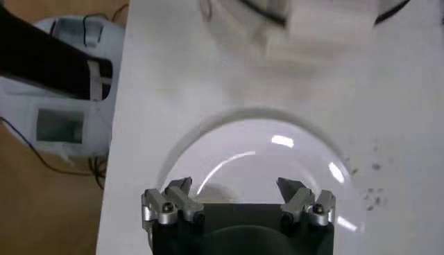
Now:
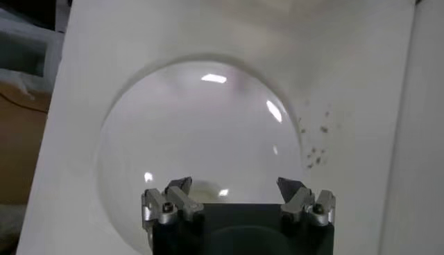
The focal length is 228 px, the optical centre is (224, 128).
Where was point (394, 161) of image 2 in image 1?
out of view
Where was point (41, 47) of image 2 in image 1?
[79, 116]
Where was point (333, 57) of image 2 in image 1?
[369, 91]
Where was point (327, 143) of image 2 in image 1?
[383, 180]
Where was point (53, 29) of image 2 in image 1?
[88, 98]
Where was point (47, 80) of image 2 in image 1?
[87, 145]
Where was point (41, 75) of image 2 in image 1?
[80, 142]
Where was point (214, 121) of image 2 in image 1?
[262, 176]
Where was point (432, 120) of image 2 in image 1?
out of view
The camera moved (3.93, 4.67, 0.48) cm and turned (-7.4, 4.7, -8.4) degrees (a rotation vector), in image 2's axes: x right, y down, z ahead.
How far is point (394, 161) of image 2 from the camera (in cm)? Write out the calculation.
Match in image 1: out of view, so can't triangulate
Depth by eye ≈ 43.2 cm
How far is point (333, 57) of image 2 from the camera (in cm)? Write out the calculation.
Match in image 1: (369, 91)
Lens distortion: small
Without the rotation = (369, 91) rotated by (7.4, -4.7, 8.4) degrees = (353, 83)
Disparity in y = 83 − 57 = 26 px
Pixels from centre = 83 − 128 = -45 px
Depth = (focal length × move down − pixels from centre × move ahead) / disparity = (228 × 4.67 − (-45) × 0.48) / 26 = (1064.76 − (-21.6)) / 26 = 1086.36 / 26 = 41.8 cm
